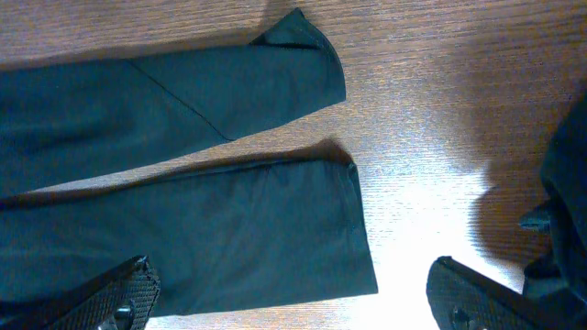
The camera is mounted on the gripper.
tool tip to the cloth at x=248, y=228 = 16 cm
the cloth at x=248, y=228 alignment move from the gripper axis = 4 cm to the left; 8 cm down
